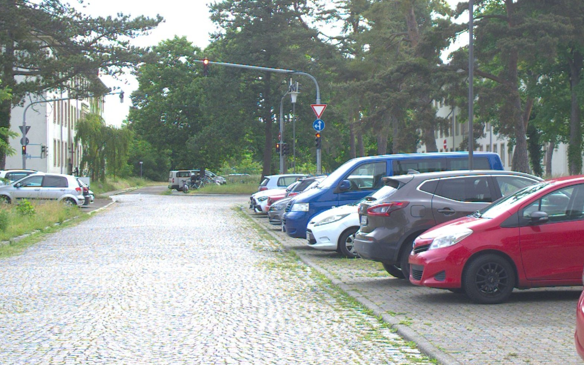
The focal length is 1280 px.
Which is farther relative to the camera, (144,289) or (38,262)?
(38,262)

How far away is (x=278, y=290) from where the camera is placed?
16756mm

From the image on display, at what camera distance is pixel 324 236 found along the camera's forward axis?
2418 cm

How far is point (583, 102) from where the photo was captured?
64123 millimetres

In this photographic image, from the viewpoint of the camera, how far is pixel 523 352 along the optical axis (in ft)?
37.1

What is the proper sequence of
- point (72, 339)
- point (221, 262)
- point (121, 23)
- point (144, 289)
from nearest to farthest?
point (72, 339)
point (144, 289)
point (221, 262)
point (121, 23)

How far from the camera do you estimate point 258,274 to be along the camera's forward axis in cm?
1936

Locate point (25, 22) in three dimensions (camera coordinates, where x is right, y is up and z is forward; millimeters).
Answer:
(-13703, 8176, 65646)

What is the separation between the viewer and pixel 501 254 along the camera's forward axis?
1533 cm

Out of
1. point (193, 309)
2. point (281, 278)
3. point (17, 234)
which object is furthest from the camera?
point (17, 234)

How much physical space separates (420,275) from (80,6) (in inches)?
2341

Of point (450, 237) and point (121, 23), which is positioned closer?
point (450, 237)

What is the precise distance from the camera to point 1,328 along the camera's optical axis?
12.5m

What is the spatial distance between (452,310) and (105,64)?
53261 millimetres

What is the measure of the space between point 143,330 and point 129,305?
2.50 meters

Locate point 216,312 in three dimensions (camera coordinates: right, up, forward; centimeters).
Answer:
(-81, -141, 1386)

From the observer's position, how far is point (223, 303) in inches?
578

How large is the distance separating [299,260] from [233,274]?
14.2ft

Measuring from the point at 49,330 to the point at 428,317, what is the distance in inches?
166

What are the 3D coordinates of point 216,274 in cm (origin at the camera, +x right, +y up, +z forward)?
(-112, -136, 1905)

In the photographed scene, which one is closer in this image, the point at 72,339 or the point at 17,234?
the point at 72,339

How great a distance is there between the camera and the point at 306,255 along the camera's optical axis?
81.2 ft

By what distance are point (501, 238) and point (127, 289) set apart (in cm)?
482
